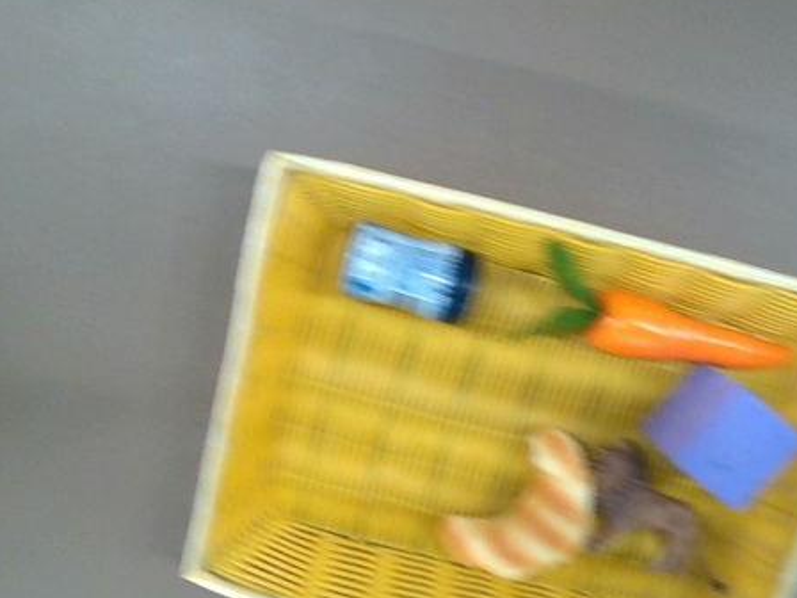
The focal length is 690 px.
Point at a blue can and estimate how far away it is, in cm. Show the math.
Position in the image: (410, 269)
Endpoints: (343, 255), (472, 290)
Span in the image = sqrt((472 - 343)^2 + (290 - 255)^2) = 134 px
Actual span ≈ 7.9 cm
Distance = focal length * actual span / span in the image = 690 * 7.9 / 134 = 40.7 cm
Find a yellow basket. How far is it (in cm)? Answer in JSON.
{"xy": [230, 412], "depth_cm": 40.6}
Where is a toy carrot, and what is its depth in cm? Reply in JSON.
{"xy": [664, 326], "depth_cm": 43.8}
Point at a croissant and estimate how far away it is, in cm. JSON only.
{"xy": [529, 509], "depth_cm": 47.0}
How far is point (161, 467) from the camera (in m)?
0.495
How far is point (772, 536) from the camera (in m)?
0.462
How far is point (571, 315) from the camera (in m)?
0.448
